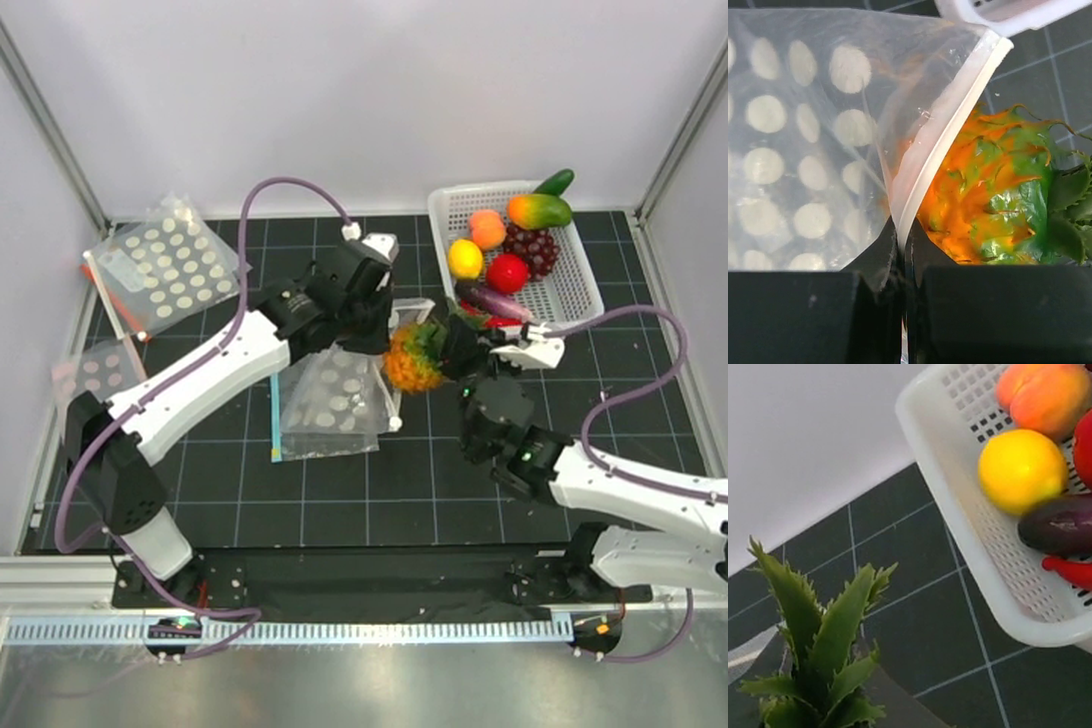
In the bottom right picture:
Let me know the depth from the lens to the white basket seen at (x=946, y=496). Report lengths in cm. 39.7
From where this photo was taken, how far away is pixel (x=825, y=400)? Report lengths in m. 0.592
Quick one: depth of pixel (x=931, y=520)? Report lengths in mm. 557
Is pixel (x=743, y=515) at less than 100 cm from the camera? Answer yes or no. yes
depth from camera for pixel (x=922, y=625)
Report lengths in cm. 47.4
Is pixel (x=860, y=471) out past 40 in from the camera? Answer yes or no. no
